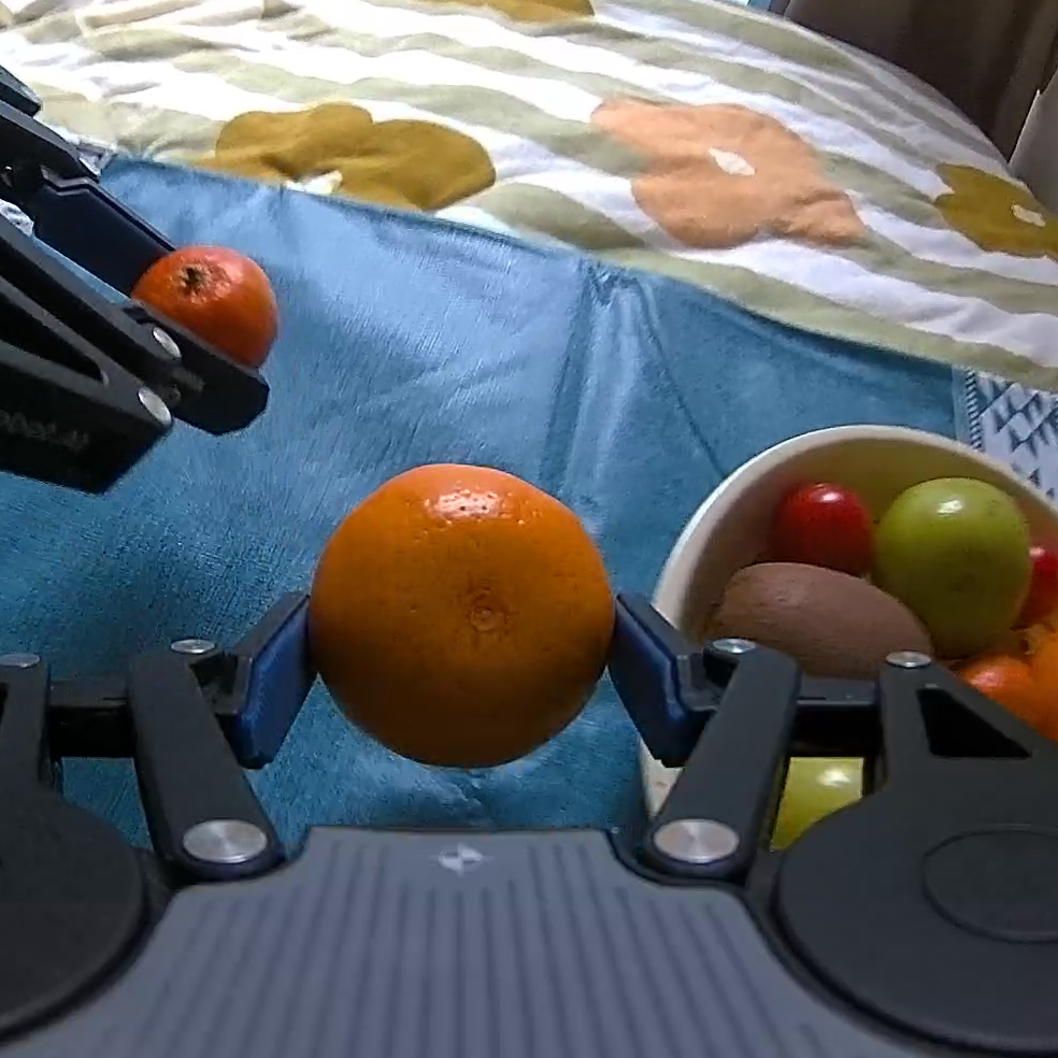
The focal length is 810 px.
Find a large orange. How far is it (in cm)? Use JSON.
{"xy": [460, 600], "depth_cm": 11.6}
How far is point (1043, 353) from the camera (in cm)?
59.9
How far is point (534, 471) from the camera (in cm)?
24.7
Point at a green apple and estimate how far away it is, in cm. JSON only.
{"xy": [951, 541], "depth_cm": 18.8}
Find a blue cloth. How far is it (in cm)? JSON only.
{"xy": [425, 342], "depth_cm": 27.7}
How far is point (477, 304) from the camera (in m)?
0.292
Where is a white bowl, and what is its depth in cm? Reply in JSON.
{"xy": [873, 459], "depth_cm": 22.9}
